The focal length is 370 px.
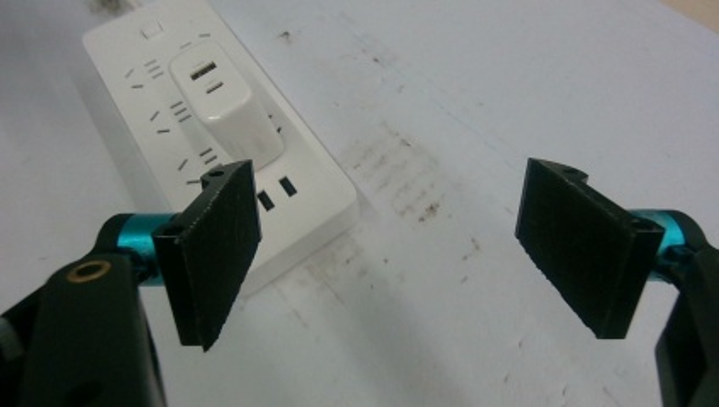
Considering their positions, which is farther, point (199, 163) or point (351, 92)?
point (351, 92)

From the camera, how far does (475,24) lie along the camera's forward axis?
0.288m

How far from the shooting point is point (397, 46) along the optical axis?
28.0cm

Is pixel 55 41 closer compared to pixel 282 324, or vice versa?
pixel 282 324

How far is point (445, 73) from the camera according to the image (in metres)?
0.267

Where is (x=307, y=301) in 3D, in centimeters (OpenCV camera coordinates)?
(-2.8, 5.4, 20.4)

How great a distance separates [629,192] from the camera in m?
0.225

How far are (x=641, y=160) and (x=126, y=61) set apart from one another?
340 mm

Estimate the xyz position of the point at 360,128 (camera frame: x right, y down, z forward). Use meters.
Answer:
(0.001, -0.051, 0.250)

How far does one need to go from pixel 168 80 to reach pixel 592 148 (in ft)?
0.906

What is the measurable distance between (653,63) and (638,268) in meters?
0.277

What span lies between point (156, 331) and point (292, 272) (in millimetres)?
79

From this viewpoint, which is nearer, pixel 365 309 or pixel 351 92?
pixel 365 309

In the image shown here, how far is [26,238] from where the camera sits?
0.733 feet

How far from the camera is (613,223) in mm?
74

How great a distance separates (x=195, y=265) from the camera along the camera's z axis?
0.075m

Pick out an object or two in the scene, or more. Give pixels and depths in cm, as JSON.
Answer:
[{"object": "charger", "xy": [226, 105], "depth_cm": 16.0}]

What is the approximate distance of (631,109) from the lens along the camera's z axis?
0.250 metres
